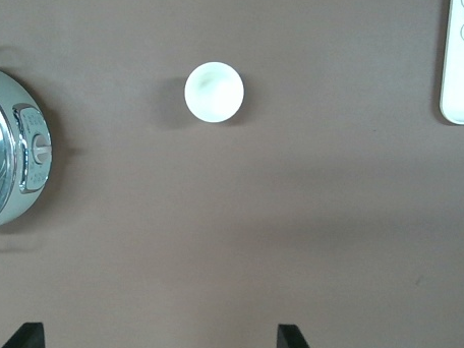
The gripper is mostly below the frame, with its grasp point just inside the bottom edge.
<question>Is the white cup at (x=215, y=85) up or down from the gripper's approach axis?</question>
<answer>up</answer>
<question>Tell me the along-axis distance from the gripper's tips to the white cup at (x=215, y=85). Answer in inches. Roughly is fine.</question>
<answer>approximately 15 inches</answer>
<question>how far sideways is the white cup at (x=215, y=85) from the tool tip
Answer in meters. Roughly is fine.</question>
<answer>right by 0.05 meters</answer>
